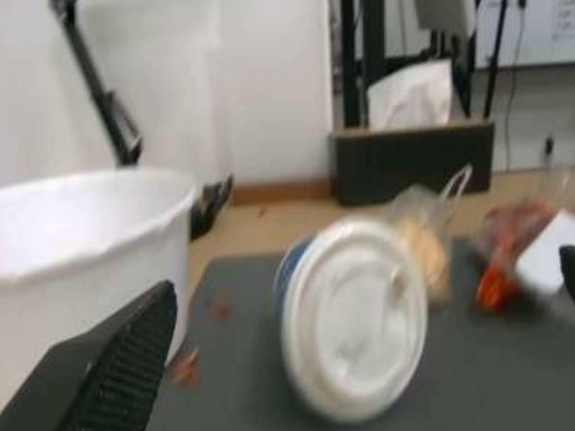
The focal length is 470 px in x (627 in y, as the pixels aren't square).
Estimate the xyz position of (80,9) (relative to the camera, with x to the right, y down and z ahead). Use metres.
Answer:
(-0.311, -0.234, 0.739)

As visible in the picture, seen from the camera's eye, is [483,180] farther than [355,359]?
Yes

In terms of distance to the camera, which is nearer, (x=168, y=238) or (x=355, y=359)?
(x=355, y=359)

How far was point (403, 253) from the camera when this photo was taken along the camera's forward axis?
27.4 centimetres

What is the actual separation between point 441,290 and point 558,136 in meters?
2.867

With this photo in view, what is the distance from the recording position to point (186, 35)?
0.735 meters

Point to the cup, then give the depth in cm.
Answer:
(351,317), 26.2 cm

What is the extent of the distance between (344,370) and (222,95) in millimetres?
546

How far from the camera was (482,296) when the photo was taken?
1.181ft

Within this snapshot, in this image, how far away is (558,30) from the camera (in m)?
2.417

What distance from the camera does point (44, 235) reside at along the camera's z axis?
17.57 inches

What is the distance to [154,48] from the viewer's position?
2.433 ft

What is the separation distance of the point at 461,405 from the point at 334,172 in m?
0.424

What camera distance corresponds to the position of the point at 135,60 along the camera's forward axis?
0.747m

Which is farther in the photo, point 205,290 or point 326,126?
point 326,126

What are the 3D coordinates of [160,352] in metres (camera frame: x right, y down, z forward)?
(-0.030, 0.025, 0.113)

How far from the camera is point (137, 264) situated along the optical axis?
0.996ft

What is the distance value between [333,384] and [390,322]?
4.3 cm
